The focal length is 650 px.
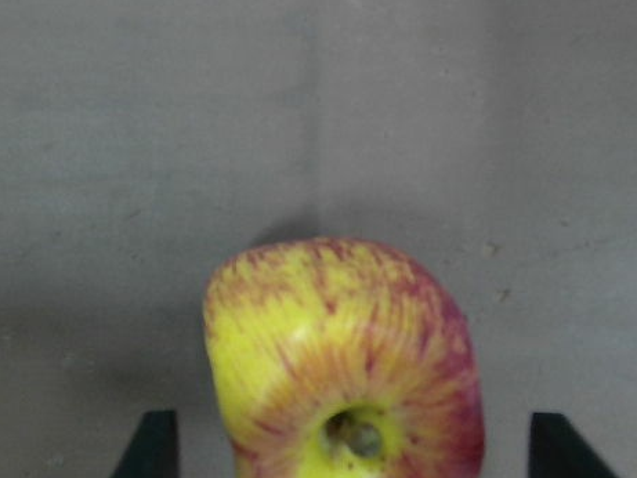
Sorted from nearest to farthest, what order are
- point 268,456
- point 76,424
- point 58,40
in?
point 268,456
point 58,40
point 76,424

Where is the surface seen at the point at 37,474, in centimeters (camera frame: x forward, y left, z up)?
(18.2, 8.0, -6.7)

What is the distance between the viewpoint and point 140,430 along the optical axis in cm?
13.3

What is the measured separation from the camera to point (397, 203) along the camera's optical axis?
0.176 m

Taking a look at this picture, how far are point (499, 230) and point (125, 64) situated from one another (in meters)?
0.109

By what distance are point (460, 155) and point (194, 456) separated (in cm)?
11.3

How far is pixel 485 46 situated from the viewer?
0.556 ft

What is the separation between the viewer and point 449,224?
17.8cm

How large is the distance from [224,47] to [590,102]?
99 mm

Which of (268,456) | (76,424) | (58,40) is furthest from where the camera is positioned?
(76,424)

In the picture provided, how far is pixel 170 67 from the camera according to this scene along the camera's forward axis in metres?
0.163

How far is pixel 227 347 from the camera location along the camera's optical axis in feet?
0.395

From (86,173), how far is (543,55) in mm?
124

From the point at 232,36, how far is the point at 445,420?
10.5 cm

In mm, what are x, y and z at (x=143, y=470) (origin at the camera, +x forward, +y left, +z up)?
(118, 32, -42)

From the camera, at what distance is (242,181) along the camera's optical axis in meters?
0.171

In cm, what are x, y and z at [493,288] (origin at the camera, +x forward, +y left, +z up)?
(18.3, -4.9, -1.4)

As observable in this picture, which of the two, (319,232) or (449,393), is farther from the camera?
(319,232)

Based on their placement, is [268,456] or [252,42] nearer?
[268,456]

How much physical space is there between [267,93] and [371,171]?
3.4cm

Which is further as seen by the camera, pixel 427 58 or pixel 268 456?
pixel 427 58

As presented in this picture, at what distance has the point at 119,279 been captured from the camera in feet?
0.567

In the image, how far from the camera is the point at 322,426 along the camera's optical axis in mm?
124
